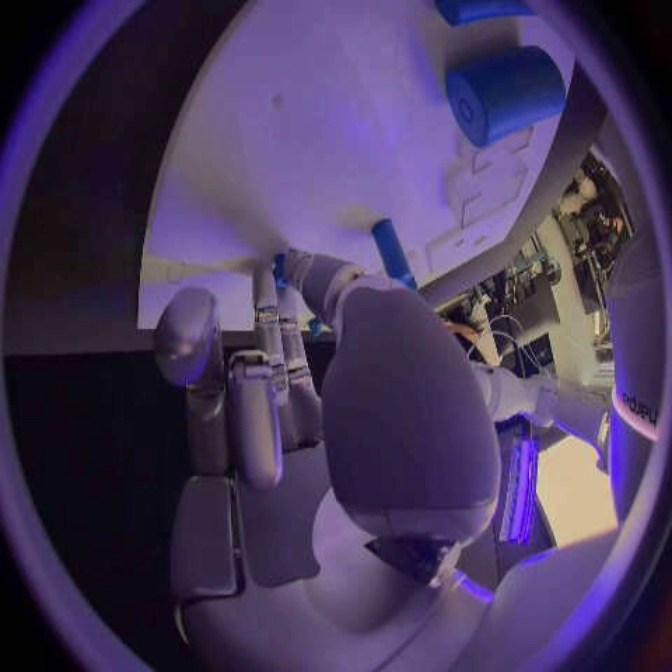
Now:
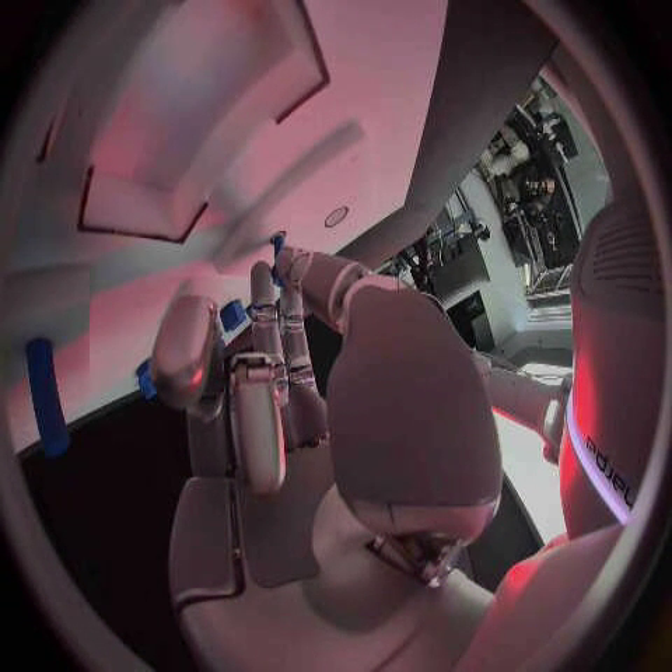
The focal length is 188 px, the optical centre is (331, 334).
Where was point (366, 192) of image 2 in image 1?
[493, 229]
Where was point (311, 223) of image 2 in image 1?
[470, 241]
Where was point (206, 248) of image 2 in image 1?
[438, 235]
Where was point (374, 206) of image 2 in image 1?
[491, 238]
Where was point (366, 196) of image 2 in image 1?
[492, 232]
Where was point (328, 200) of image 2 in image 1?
[481, 231]
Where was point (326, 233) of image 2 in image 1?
[469, 249]
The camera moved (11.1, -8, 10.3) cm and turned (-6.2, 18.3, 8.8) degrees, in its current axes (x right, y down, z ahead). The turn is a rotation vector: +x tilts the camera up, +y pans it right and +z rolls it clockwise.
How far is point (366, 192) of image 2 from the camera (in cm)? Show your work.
Same point in image 1: (493, 229)
Lens distortion: too large to triangulate
Estimated depth ≈ 13.8 cm
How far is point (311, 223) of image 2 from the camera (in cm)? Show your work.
Same point in image 1: (470, 241)
Lens distortion: too large to triangulate
Estimated depth ≈ 13.0 cm
